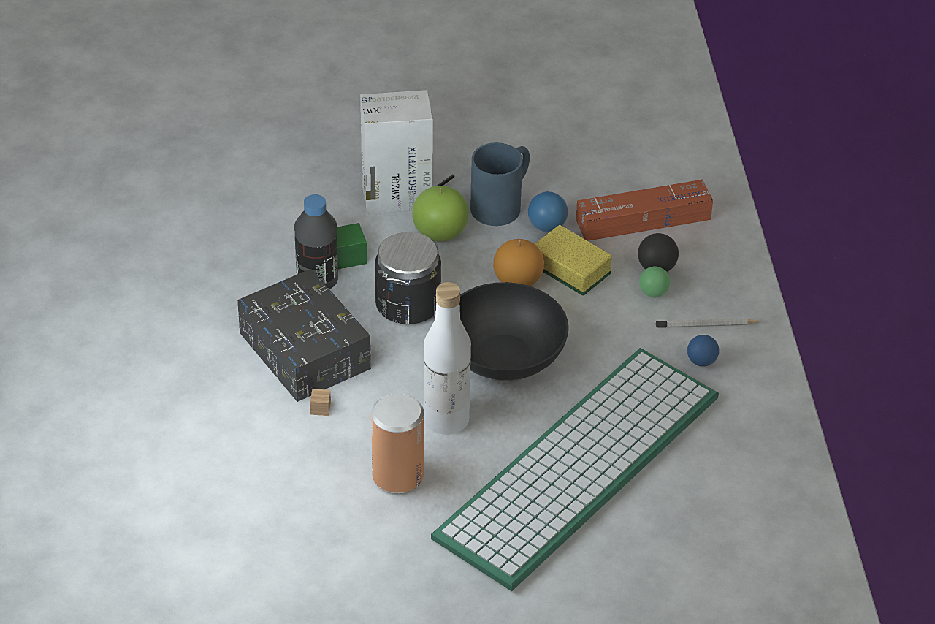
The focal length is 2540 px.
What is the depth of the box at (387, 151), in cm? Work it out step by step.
Actual size: about 9.8 cm
Edge pixels: (362, 152), (432, 151)
Apparent size = sqrt((432 - 362)^2 + (152 - 151)^2) = 70 px
Depth = focal length * actual size / apparent size = 2540 * 9.8 / 70 = 355.6 cm
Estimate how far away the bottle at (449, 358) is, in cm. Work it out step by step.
Actual size: about 5.9 cm
Edge pixels: (424, 358), (470, 358)
Apparent size = 470 - 424 = 46 px
Depth = focal length * actual size / apparent size = 2540 * 5.9 / 46 = 325.8 cm
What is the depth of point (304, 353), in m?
3.32
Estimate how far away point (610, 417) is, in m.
3.31
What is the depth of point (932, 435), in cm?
425.7
